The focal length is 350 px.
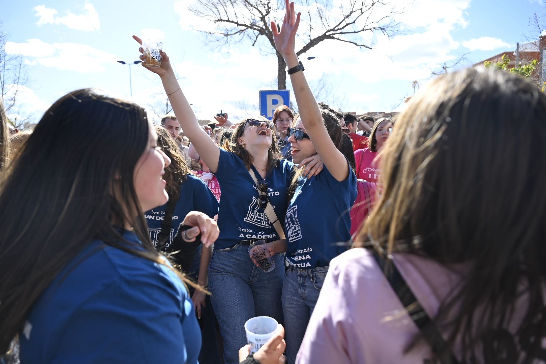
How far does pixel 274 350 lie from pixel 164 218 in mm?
1623

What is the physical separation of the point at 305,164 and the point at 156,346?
187 centimetres

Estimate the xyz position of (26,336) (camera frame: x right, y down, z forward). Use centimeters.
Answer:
(-76, 48, 108)

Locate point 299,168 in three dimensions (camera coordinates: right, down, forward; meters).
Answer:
(0.22, -0.12, 2.98)

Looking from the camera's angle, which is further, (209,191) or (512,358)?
(209,191)

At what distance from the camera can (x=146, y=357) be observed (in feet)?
3.42

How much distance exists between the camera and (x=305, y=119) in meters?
2.29

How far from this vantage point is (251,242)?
2.94 meters

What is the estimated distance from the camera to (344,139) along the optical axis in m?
3.08

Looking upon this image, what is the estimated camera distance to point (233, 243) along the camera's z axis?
2928 millimetres

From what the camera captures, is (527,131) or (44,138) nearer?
(527,131)

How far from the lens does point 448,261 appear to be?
89cm

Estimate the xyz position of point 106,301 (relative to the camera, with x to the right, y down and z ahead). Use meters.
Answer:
(-0.48, 0.34, 1.02)

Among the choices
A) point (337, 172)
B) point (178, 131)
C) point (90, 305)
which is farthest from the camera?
point (178, 131)

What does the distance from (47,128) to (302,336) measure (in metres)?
2.11

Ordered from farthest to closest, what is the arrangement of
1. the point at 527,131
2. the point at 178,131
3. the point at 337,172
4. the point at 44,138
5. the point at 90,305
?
the point at 178,131 > the point at 337,172 > the point at 44,138 > the point at 90,305 > the point at 527,131

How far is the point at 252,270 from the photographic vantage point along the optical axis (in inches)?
114

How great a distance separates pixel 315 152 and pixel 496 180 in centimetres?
206

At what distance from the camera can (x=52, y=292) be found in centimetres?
106

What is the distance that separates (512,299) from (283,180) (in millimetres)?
2366

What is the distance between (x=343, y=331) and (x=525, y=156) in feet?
2.03

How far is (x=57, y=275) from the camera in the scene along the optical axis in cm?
108
